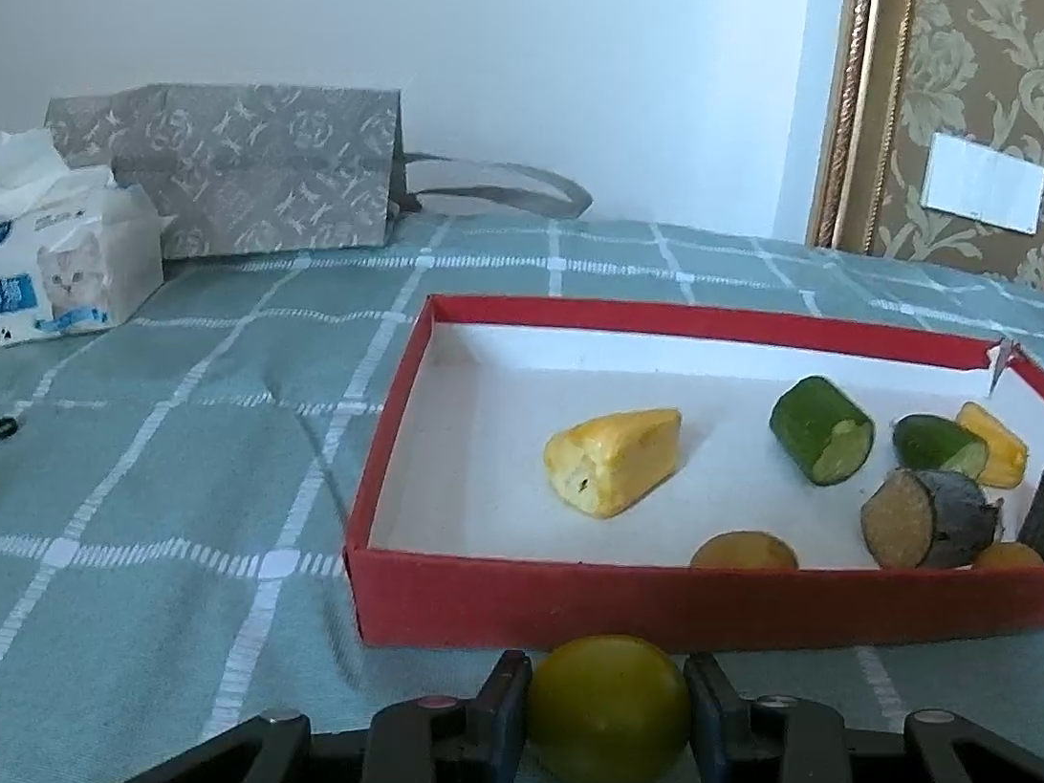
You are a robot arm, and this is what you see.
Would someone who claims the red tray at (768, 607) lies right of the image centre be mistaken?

No.

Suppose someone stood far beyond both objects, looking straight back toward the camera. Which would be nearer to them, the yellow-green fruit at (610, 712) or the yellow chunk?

The yellow chunk.

